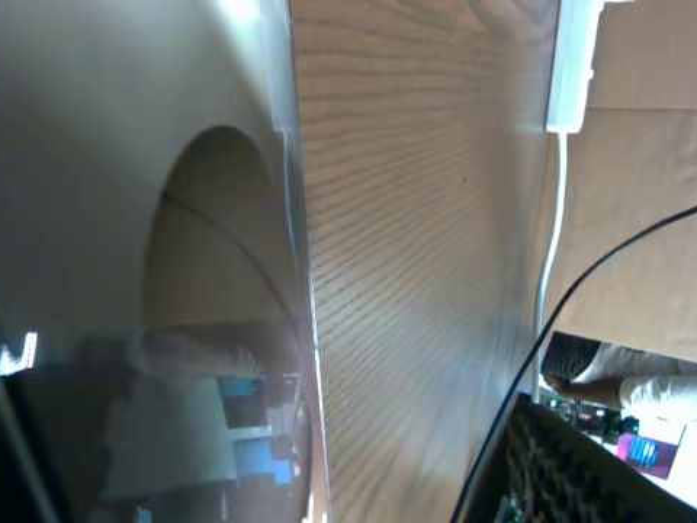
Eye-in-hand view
Checking: how far is the surface at (500,70) from my camera right now?
1) 7.9 centimetres
2) 14.2 centimetres
3) 4.4 centimetres
4) 25.6 centimetres
-> 4
depth from camera for the surface at (64,305)
1) 6.9 centimetres
2) 4.1 centimetres
3) 11.6 centimetres
-> 1
From the camera's point of view, is the surface at (157,228) or the surface at (436,47) farther away?
1) the surface at (436,47)
2) the surface at (157,228)
-> 1
Find which of the surface at (580,66) and the surface at (50,154) lies farther from the camera.
1) the surface at (50,154)
2) the surface at (580,66)
-> 2
Find the depth of the surface at (90,391).
1) 7.5 centimetres
2) 5.0 centimetres
-> 1
